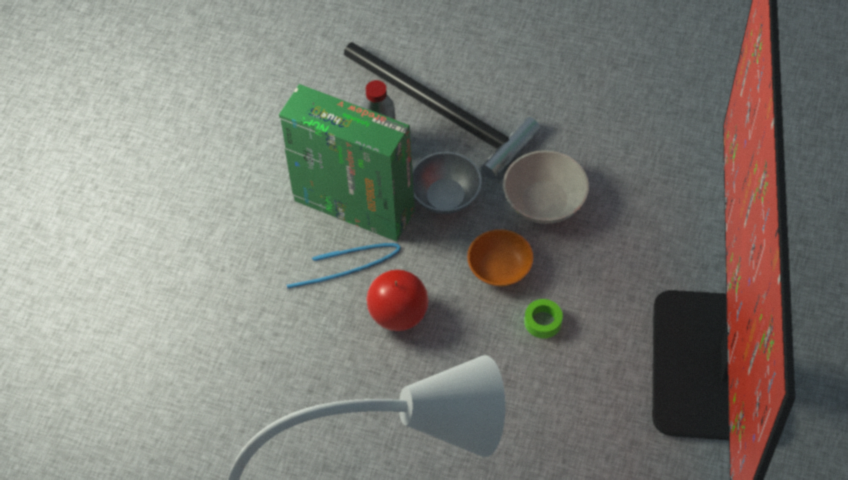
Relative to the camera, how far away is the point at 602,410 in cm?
202.5

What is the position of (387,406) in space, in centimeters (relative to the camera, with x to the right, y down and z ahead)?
(-3.8, 17.2, 158.6)

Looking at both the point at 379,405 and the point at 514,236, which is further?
the point at 514,236

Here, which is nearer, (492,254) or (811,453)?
(811,453)

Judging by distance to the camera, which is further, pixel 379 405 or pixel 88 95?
pixel 88 95

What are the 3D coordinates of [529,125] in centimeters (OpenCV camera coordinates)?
(15.5, -16.8, 225.0)

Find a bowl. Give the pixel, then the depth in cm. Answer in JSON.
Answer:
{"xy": [545, 186], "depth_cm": 221.7}

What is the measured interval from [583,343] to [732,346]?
0.860ft

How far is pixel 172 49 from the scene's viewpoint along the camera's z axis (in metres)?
2.381

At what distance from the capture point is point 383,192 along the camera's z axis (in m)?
2.084

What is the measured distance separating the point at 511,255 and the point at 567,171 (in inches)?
6.19

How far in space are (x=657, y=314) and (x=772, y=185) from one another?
0.485 metres

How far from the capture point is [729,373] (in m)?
1.886

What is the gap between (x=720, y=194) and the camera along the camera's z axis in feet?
7.240

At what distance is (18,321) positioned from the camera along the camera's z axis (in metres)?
2.123

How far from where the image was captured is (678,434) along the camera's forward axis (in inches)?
78.52

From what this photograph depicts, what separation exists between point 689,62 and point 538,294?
0.477 m

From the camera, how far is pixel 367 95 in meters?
2.146
